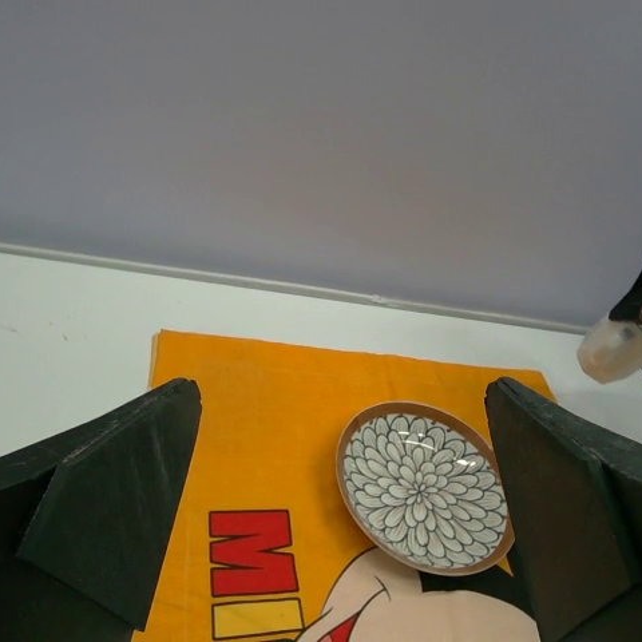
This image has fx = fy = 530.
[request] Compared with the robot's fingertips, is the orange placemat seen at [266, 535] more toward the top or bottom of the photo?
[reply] The orange placemat seen at [266, 535] is nearer the bottom of the photo than the robot's fingertips.
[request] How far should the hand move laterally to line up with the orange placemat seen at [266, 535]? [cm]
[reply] 8.2 cm to the left, roughly.
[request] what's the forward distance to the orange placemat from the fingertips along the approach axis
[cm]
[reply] About 7.1 cm, forward only.
